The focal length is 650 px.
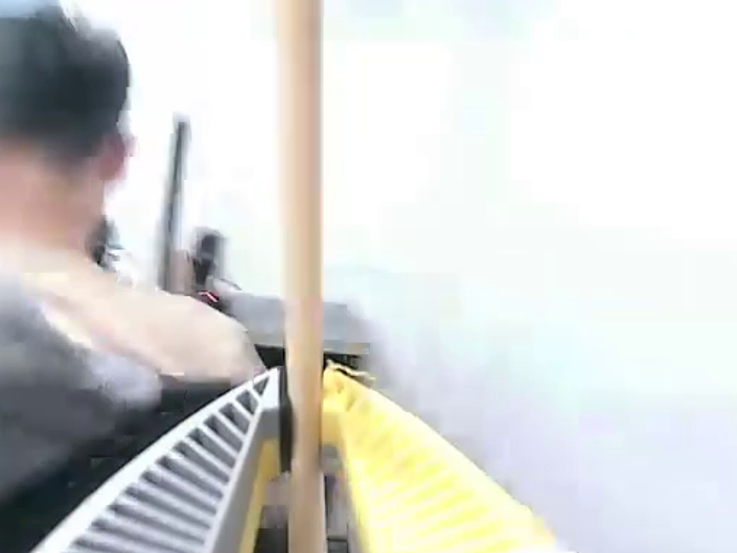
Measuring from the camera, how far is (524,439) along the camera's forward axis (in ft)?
4.198

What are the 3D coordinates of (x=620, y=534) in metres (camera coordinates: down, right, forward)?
(0.406, 0.395, 1.053)

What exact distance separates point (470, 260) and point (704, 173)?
0.575m

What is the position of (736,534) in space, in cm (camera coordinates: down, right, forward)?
(33.4, 47.5, 86.7)

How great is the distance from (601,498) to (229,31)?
1687 millimetres

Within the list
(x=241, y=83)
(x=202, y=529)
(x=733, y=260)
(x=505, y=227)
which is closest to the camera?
(x=202, y=529)

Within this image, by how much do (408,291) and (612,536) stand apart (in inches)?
29.91

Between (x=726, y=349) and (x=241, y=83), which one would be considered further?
(x=241, y=83)

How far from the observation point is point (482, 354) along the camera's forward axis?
1408mm

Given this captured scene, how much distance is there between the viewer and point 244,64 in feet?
6.646

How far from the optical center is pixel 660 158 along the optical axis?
103.0 cm

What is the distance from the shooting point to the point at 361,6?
1.837 meters

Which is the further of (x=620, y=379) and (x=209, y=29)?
(x=209, y=29)

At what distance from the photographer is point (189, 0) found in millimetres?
2083

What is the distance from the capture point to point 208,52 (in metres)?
2.057

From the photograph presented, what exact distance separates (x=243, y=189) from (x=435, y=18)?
2.520ft

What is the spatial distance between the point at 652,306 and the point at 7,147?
0.894 meters

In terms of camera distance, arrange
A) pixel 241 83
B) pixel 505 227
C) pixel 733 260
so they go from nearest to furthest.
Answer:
pixel 733 260, pixel 505 227, pixel 241 83

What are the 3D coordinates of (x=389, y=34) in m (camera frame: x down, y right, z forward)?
(-0.661, 0.057, 1.792)

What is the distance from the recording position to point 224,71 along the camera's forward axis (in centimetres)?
204.2

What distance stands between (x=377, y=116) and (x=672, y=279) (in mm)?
1029

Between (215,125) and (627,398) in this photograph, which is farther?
(215,125)

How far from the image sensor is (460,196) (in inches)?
59.36
